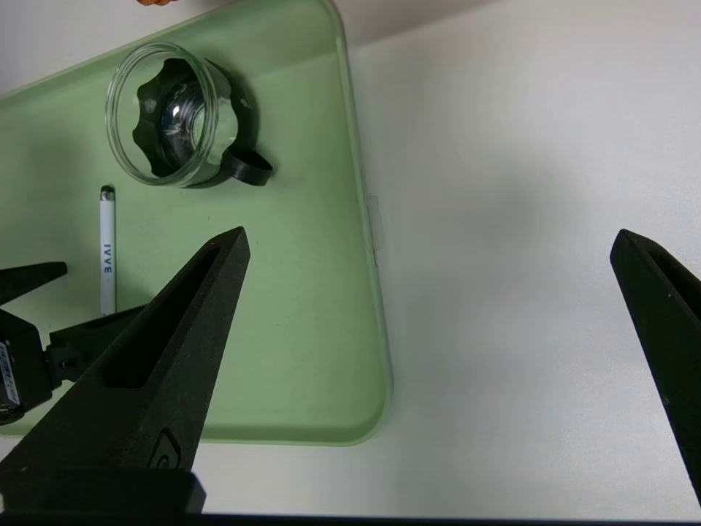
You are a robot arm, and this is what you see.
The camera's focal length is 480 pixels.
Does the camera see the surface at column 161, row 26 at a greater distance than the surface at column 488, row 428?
Yes
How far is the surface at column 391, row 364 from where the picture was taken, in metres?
0.274
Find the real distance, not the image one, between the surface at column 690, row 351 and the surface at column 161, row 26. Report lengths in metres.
0.359
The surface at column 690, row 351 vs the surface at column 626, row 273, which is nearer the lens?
surface at column 690, row 351
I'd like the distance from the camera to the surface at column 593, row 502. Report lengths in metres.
0.231
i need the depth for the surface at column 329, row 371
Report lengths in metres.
0.290
